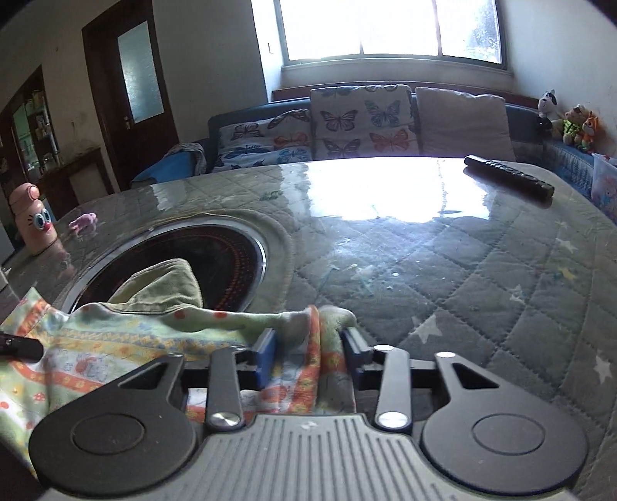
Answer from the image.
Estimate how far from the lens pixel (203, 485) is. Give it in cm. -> 3.6 cm
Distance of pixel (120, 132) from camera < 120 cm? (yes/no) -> No
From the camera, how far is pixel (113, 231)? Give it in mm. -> 391 mm
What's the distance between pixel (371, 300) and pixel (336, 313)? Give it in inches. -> 2.0 in
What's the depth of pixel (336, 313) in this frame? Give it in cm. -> 15.6 cm
